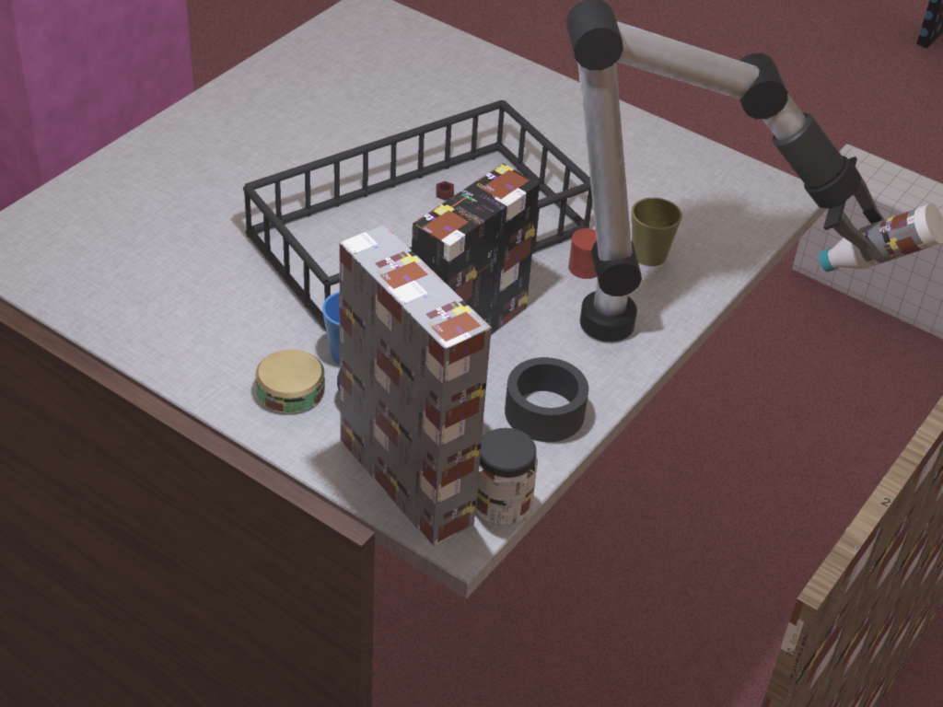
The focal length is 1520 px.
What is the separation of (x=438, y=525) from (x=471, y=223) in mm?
370

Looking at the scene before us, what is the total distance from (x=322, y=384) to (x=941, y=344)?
1.656 metres

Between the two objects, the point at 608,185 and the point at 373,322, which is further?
the point at 608,185

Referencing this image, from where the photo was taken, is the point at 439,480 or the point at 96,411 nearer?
the point at 96,411

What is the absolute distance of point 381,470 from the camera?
176.9 cm

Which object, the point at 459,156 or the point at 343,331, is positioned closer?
the point at 343,331

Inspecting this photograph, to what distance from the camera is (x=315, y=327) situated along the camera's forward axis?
78.11 inches

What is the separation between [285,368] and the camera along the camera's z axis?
1.876 meters

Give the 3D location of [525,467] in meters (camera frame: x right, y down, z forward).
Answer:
(0.060, 0.127, 1.698)

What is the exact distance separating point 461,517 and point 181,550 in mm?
320

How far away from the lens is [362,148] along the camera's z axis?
2125 millimetres

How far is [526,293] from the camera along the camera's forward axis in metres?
2.010

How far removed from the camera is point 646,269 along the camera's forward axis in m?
2.106

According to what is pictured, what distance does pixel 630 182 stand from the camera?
2248 millimetres

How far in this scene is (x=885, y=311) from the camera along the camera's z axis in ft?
10.279

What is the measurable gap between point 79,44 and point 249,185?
3.356 ft

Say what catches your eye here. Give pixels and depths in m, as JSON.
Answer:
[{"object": "box", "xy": [412, 382], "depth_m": 1.608}]

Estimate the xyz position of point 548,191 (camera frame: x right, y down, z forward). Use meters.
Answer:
(0.111, -0.236, 2.201)
